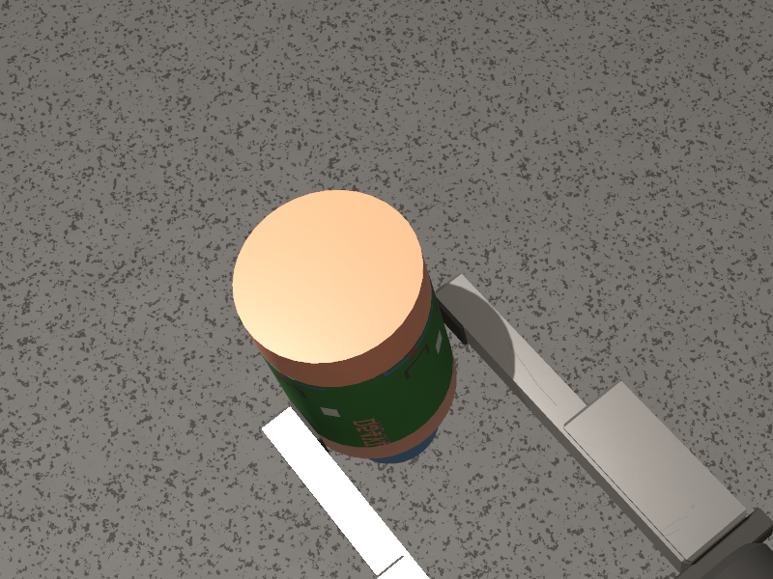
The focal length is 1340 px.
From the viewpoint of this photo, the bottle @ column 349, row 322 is 0.32 metres away.
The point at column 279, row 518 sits 1.35 metres from the camera.
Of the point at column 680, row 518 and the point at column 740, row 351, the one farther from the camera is the point at column 740, row 351.
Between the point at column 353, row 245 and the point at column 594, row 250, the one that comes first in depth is the point at column 353, row 245.
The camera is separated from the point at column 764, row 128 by 1.55 metres.
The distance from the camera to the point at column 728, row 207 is 1.51 metres.
